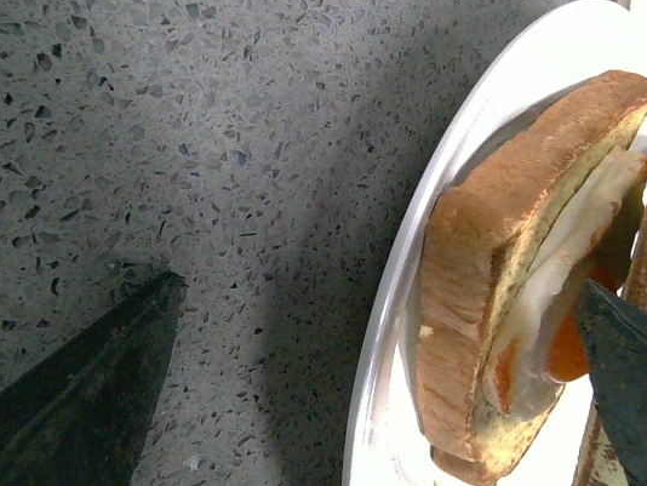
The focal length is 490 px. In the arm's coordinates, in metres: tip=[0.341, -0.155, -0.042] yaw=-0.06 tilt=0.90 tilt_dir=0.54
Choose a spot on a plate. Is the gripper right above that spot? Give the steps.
Plate: at (587, 38)
Spot straight below the gripper: (369, 307)
Offset right in the picture ≈ 0.081 m
Offset up in the picture ≈ 0.070 m
Picture right, in the arm's axes = (cos(yaw), sin(yaw)) = (cos(-0.06), sin(-0.06)) = (0.998, -0.060)
Picture up, in the arm's axes = (-sin(yaw), cos(yaw)) = (0.060, 0.998)
Move = offset right · picture right + offset up · picture up = 0.081 · (0.998, -0.060) + 0.070 · (0.060, 0.998) = (0.085, 0.065) m
New position = tip + move = (0.341, -0.155) + (0.085, 0.065) = (0.426, -0.090) m
Distance to move = √(0.085² + 0.065²) = 0.107 m
Lined up (within 0.02 m)? 0.107 ≥ 0.02, so no
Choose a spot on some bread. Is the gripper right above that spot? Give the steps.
Bread: at (490, 223)
Spot straight below the gripper: (369, 307)
Offset right in the picture ≈ 0.022 m
Offset up in the picture ≈ 0.017 m
Picture right, in the arm's axes = (cos(yaw), sin(yaw)) = (cos(-0.06), sin(-0.06)) = (0.998, -0.060)
Picture up, in the arm's axes = (-sin(yaw), cos(yaw)) = (0.060, 0.998)
Move = offset right · picture right + offset up · picture up = 0.022 · (0.998, -0.060) + 0.017 · (0.060, 0.998) = (0.023, 0.016) m
New position = tip + move = (0.341, -0.155) + (0.023, 0.016) = (0.364, -0.139) m
Distance to move = √(0.023² + 0.016²) = 0.028 m
Lined up (within 0.02 m)? 0.028 ≥ 0.02, so no
